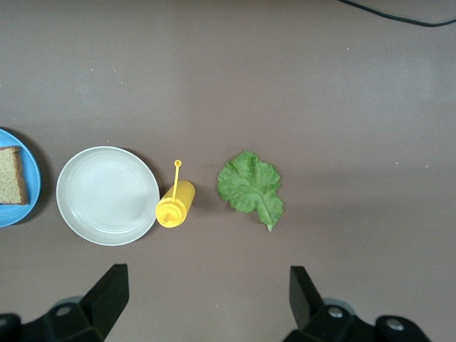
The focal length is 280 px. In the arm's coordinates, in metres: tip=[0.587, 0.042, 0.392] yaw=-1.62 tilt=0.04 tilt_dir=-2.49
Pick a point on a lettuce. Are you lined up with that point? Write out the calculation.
Lettuce: pixel (251, 187)
Where the gripper would land: (217, 174)
Error right in the picture ≈ 0.064 m
Error up in the picture ≈ -0.025 m
Picture right, in the arm's axes = (cos(yaw), sin(yaw)) = (cos(-1.62), sin(-1.62)) = (-0.049, -0.999)
Picture up, in the arm's axes = (-sin(yaw), cos(yaw)) = (0.999, -0.049)
Move = error right × picture right + error up × picture up = 0.064 × (-0.049, -0.999) + (-0.025) × (0.999, -0.049) = (-0.028, -0.063) m
New position = tip + move = (0.587, 0.042) + (-0.028, -0.063) = (0.559, -0.021) m
Distance to move = √((-0.028)² + (-0.063)²) = 0.069 m
Lined up (within 0.02 m)? 0.069 ≥ 0.02, so no
